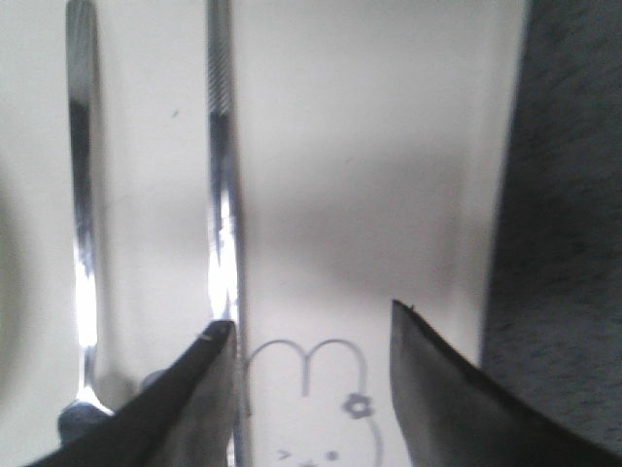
1. How much up or down, in gripper terms, separates the jaws' aim from the long-handled spoon at (85, 413) in cm? Answer in a sentence.
Move 5.8 centimeters down.
2. Given the gripper's current pointing direction, how far ahead of the fingertips is the long-handled spoon at (85, 413) in cm? Tell me briefly.
4.4 centimeters ahead.
3. gripper to the long-handled spoon at (85, 413): go left or go right? Tell me briefly.
My answer: left.
